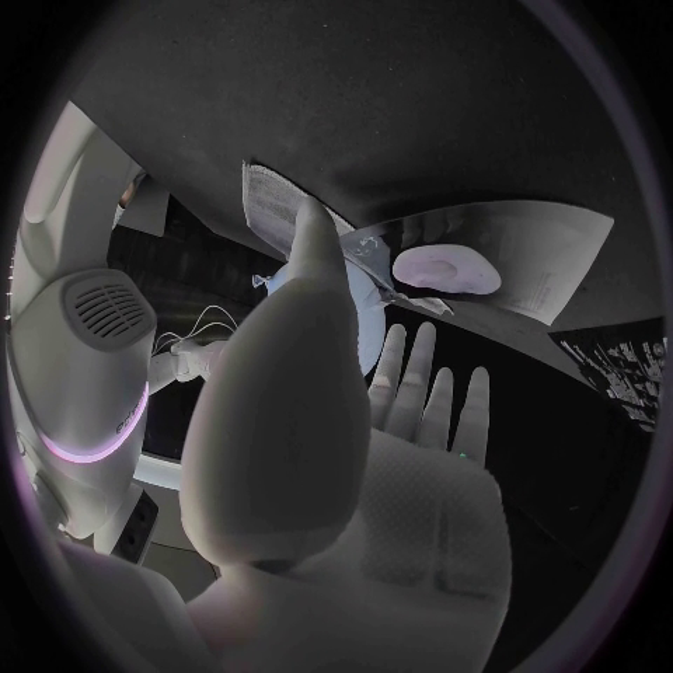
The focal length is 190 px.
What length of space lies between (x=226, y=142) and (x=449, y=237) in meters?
0.16

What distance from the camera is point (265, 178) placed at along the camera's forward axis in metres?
0.13

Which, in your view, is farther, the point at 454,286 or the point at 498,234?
the point at 454,286

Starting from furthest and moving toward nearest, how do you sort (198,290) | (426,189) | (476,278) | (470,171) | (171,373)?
1. (198,290)
2. (171,373)
3. (476,278)
4. (426,189)
5. (470,171)

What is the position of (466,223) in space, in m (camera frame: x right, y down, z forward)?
(0.066, -0.047, 0.078)

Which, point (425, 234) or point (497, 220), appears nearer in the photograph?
point (497, 220)

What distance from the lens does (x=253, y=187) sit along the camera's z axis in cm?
15.0

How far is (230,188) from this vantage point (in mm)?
177

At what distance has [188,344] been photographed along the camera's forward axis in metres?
0.56

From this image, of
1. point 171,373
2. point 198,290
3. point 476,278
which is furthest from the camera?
point 198,290

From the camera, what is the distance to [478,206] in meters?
0.06

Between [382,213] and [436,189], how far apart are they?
5.4cm

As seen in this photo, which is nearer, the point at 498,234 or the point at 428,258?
the point at 498,234

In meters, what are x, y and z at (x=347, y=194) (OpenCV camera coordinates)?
(0.007, -0.085, 0.125)

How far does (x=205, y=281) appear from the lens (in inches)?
44.11

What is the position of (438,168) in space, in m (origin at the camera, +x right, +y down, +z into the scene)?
(0.047, -0.064, 0.070)

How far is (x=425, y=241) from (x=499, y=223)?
0.160 ft

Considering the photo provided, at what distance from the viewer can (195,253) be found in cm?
104.7

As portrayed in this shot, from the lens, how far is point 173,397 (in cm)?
112.4

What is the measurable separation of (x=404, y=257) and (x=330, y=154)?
0.270 feet

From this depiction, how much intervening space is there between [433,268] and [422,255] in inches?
0.76

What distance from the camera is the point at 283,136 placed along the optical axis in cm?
8.5
